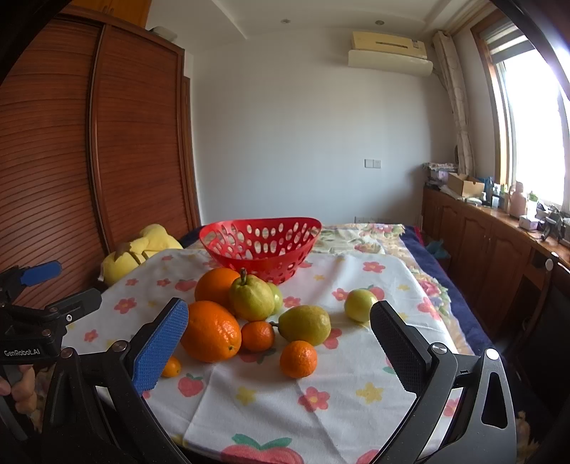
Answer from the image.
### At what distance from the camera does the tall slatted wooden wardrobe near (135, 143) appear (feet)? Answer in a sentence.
The tall slatted wooden wardrobe near (135, 143) sits about 2.9 feet away.

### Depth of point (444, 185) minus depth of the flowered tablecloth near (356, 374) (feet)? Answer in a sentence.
It's 4.3 feet farther away.

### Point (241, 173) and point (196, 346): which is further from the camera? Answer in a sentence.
Point (241, 173), it's more distant.

